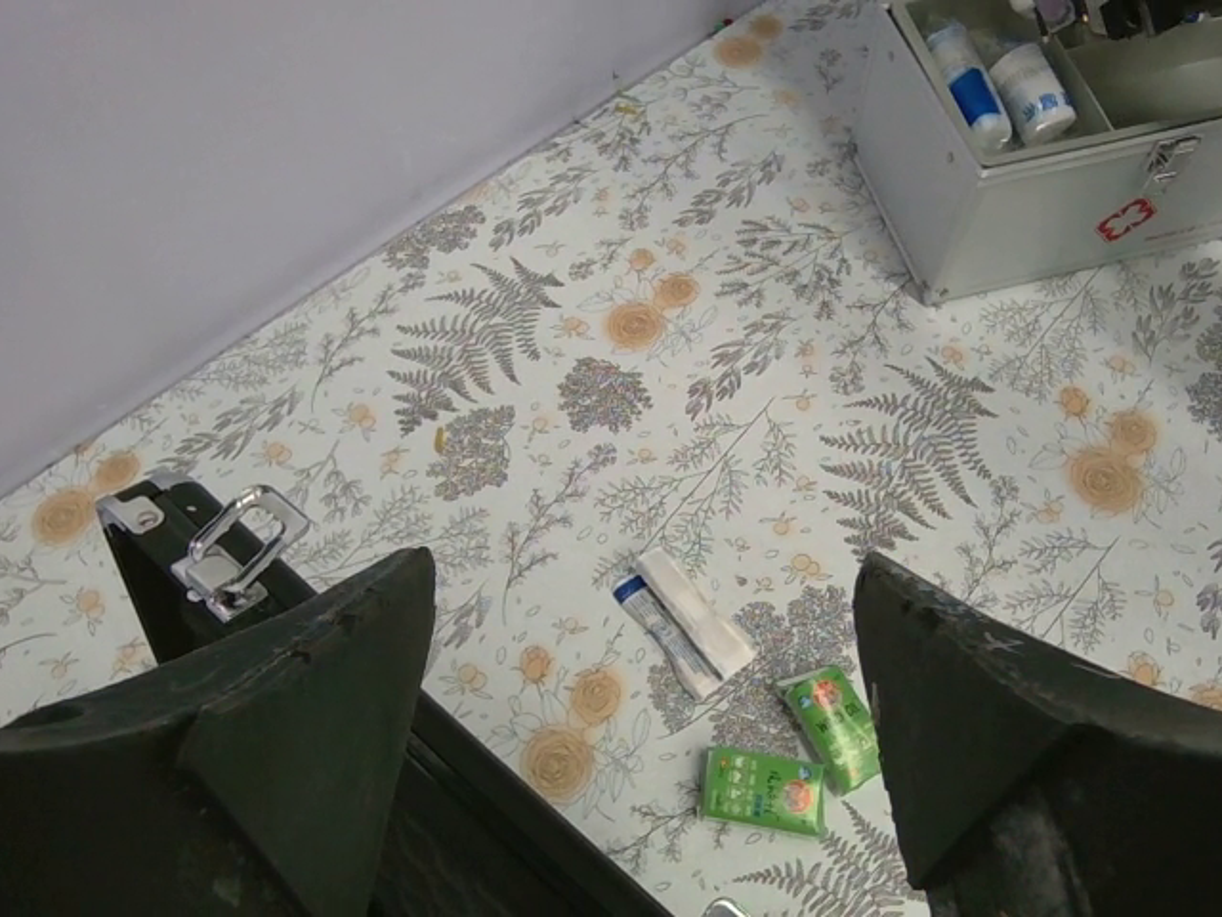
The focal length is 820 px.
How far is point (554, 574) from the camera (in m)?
0.487
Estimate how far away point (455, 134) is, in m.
0.600
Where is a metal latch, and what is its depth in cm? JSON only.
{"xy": [220, 583], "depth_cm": 24.5}
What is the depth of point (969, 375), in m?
0.537
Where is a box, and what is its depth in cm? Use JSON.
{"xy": [1137, 195], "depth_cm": 50.8}
